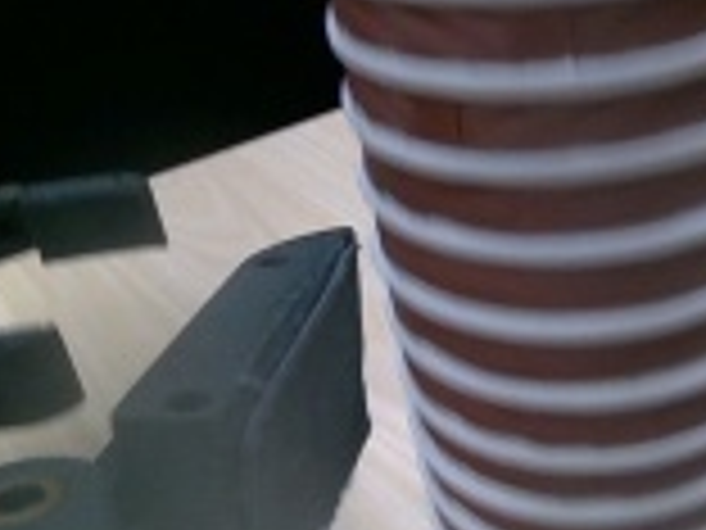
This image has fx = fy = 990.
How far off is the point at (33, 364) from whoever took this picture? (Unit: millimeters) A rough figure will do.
approximately 247 mm
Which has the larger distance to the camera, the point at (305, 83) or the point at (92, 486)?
the point at (305, 83)
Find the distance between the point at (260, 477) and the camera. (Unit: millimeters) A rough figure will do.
approximately 76 mm
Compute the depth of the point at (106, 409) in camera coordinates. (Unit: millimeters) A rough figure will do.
approximately 405 mm
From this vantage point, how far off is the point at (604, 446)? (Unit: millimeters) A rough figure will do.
approximately 177 mm
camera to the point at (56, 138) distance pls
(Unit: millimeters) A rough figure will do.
approximately 1239 mm
